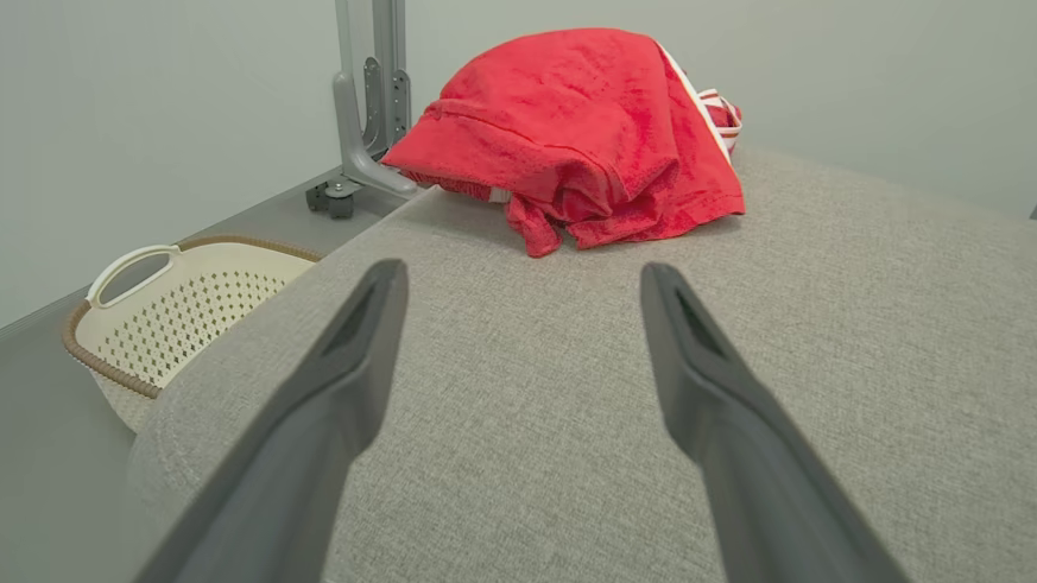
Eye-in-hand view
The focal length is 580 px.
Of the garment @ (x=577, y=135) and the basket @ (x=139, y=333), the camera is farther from the basket.
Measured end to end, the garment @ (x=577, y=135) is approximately 22.2cm.
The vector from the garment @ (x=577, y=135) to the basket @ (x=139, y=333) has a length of 57.8cm.
